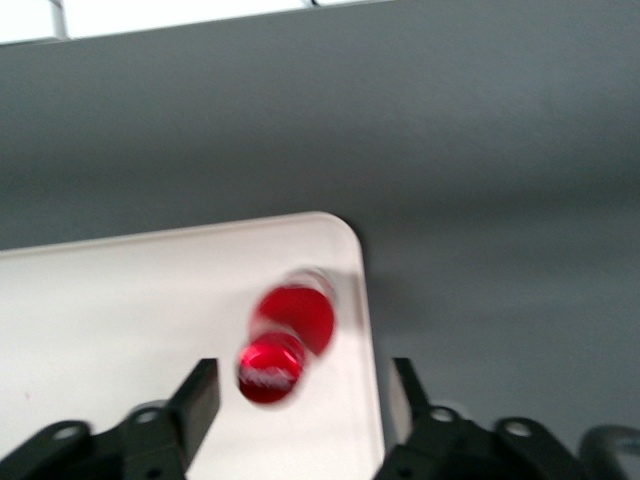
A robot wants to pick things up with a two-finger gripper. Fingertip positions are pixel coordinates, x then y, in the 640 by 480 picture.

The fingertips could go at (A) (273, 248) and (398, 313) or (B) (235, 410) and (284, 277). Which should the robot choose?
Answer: B

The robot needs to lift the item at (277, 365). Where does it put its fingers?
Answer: [[230, 330], [326, 370]]

